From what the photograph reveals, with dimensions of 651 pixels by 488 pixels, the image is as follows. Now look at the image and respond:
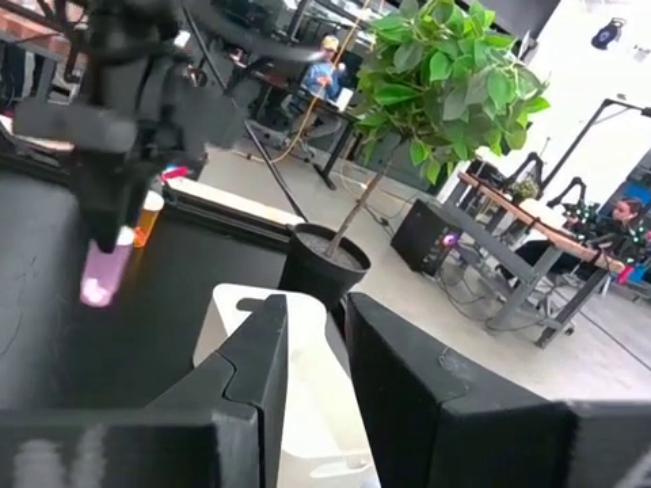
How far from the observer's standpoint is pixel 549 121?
4379 millimetres

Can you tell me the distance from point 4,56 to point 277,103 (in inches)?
121.01

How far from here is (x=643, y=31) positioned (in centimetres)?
440.1

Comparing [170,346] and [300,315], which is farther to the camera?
[300,315]

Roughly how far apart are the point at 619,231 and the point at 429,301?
50.15 inches

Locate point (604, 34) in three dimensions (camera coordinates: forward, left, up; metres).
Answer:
(4.614, -2.775, 2.098)

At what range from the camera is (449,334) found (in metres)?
2.730

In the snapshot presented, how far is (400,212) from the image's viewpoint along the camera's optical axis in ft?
14.813

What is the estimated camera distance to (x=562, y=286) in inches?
127.69

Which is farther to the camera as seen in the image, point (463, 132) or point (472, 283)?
point (472, 283)

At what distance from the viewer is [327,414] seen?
456 millimetres

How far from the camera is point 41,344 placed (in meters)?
0.358

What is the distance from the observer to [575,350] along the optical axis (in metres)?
3.465

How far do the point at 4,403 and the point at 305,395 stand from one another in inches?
10.95

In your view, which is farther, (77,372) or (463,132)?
(463,132)

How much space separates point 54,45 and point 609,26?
16.962ft

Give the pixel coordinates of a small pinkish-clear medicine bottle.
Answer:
(102, 277)

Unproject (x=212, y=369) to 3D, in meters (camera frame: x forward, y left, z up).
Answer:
(0.067, 0.018, -0.019)
